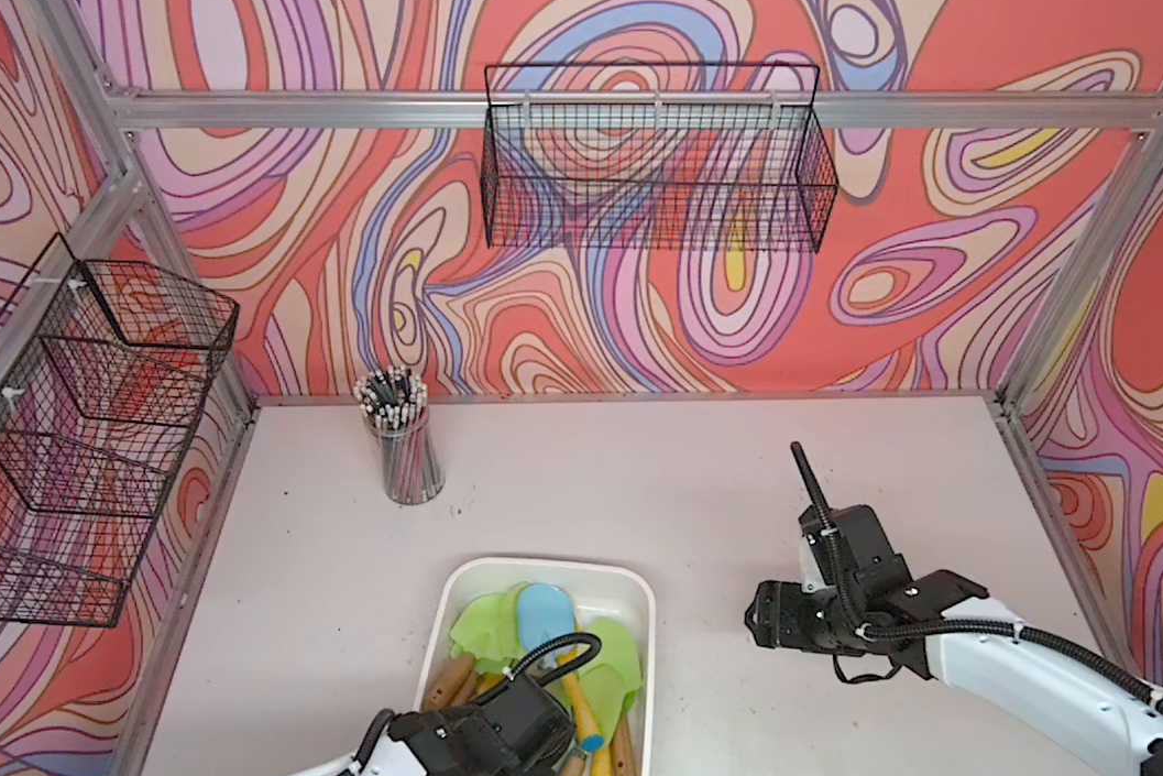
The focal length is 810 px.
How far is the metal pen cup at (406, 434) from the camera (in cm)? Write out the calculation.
True span ≈ 19.5 cm
Endpoints: (382, 366), (429, 501)
Span in pixels = √((429 - 382)² + (501 - 366)²) = 143 px
Distance from the camera = focal length × true span / span in pixels = 810 × 19.5 / 143 = 110.5 cm
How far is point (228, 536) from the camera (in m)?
1.077
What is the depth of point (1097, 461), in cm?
106.8
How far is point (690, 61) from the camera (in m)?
0.902
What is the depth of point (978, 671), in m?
0.576
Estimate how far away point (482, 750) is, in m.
0.656
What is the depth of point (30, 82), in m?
0.807
